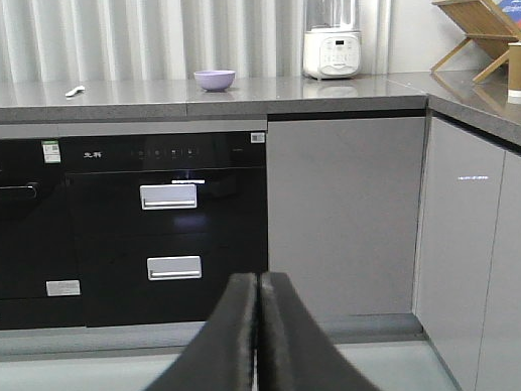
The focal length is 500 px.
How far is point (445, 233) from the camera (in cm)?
138.5
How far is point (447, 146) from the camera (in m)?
1.329
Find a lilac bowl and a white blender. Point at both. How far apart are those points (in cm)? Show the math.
Lilac bowl: at (214, 80), depth ≈ 162.7 cm
White blender: at (333, 29), depth ≈ 171.8 cm
Offset across the image ≈ 44.3 cm
Depth offset = 171.8 − 162.7 = 9.1 cm
Straight-line distance = √(offset across the image² + depth offset²) = √(44.3² + 9.1²) = 45.2 cm
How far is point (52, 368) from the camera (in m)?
1.603
